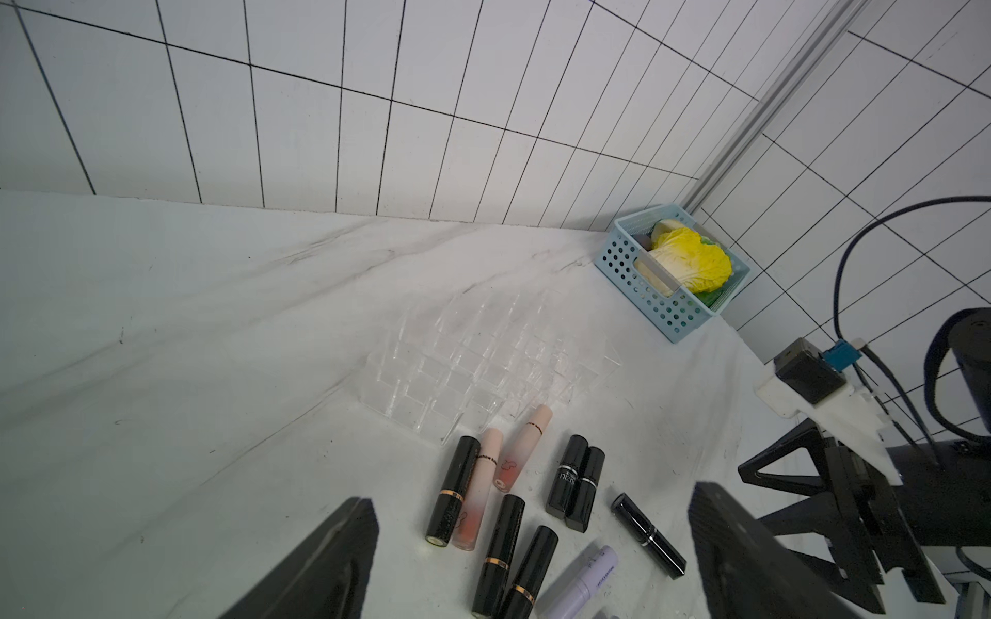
In a vertically flipped version of this photo, is the light-blue basket at (676, 312) on the left or right? -> right
Would the light-blue basket at (676, 312) sit on the left once the photo is rotated through 180 degrees? -> yes
